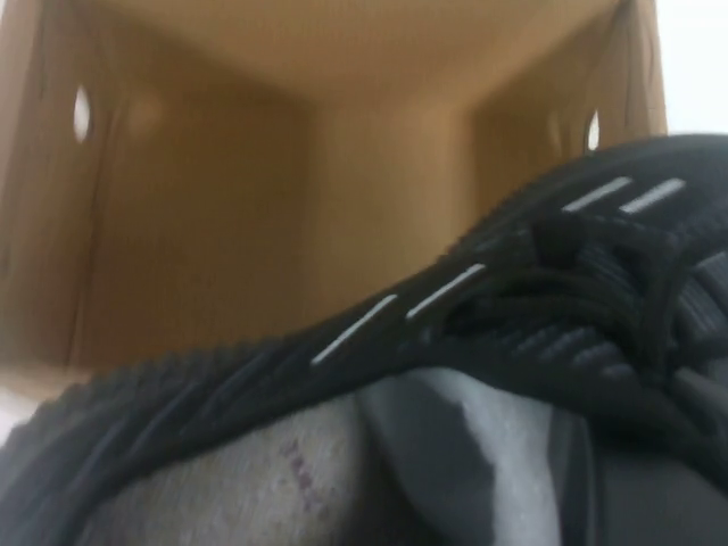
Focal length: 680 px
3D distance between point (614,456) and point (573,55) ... 35 cm
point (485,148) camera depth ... 43 cm
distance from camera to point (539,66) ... 40 cm
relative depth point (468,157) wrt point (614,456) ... 34 cm
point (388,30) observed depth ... 37 cm
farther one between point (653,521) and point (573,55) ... point (573,55)
